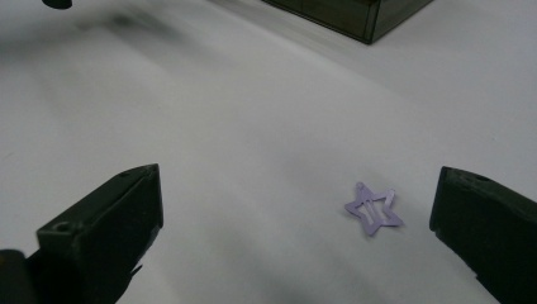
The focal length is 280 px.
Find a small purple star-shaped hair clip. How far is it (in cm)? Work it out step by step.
Pixel: (366, 196)
Opposite edges: (363, 183), (379, 226)
Size in the image = √((379 − 363)² + (226 − 183)²) = 46 px
Physical size ≈ 2.5 cm
Depth = focal length × physical size / size in the image = 280 × 2.5 / 46 = 15.2 cm
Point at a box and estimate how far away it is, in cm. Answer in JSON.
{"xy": [362, 19], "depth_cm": 22.5}
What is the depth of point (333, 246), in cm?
13.6
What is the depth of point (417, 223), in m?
0.14
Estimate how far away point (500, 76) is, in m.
0.20
